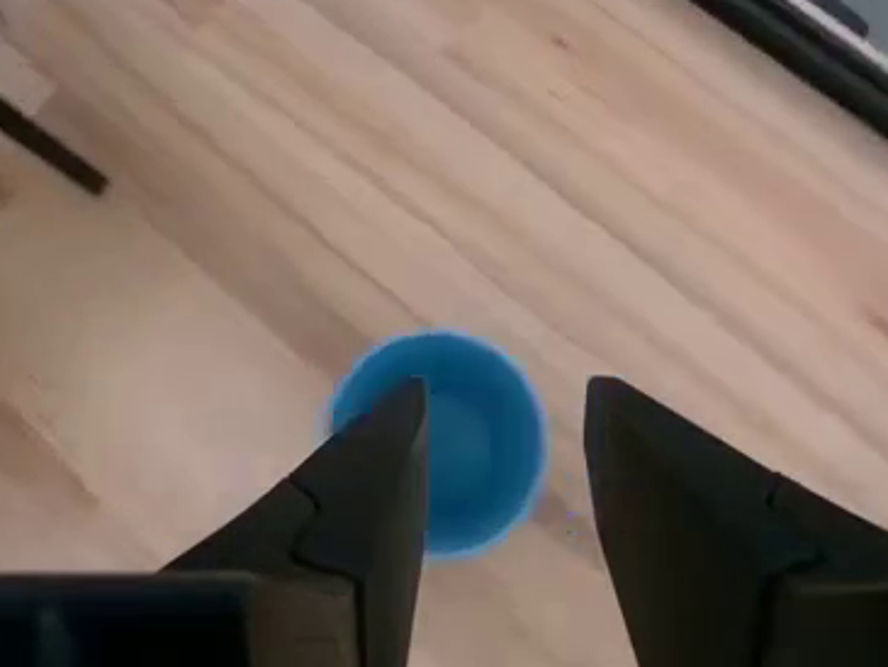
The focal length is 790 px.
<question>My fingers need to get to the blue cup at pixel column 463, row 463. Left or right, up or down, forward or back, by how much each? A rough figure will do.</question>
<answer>Left by 2 mm, down by 158 mm, forward by 219 mm</answer>
